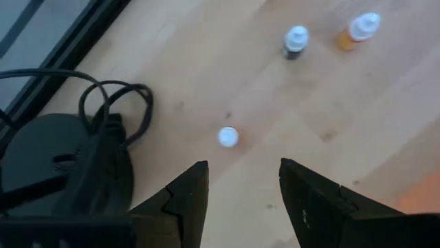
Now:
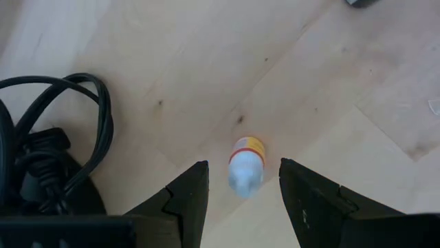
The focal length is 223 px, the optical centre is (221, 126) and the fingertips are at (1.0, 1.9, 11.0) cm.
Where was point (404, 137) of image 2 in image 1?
[319, 128]
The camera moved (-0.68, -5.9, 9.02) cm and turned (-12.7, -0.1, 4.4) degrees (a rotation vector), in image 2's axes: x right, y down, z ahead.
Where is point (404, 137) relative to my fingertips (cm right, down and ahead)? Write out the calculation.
Match in image 1: (319, 128)
Lens distortion: small
With the camera's turn undone = (319, 128) rotated by (12.7, 0.1, -4.4) degrees = (320, 70)
Parallax in x = 320 − 404 = -84 px
Pixels from centre = 320 − 221 = 99 px
Depth = (focal length × move right − pixels from centre × move ahead) ÷ parallax = (223 × (-0.68) − 99 × 9.02) ÷ (-84) = (-151.64 − 892.98) ÷ (-84) = -1044.62 ÷ (-84) = 12.4 cm
Right of the camera = (x − centre x) × depth ÷ focal length = (404 − 221) × 12.4 ÷ 223 = 10.2 cm
Down from the camera = (y − centre y) × depth ÷ focal length = (137 − 126) × 12.4 ÷ 223 = 0.6 cm
From the fingertips = (right, down, depth) − fingertips = (10.2, 0.6, 12.4) − (1.0, 1.9, 11.0) = (9.2, -1.3, 1.4) cm
Would the fingertips close on that exact spot? no
